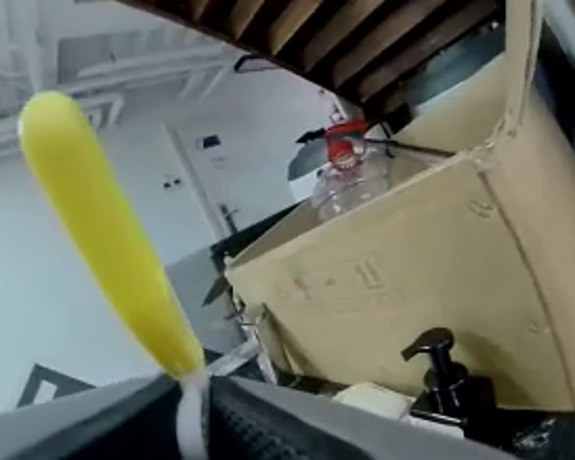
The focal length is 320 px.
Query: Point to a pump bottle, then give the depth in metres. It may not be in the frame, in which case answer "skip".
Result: <437, 377>, 0.30 m
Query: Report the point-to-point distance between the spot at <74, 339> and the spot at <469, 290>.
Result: 2.46 m
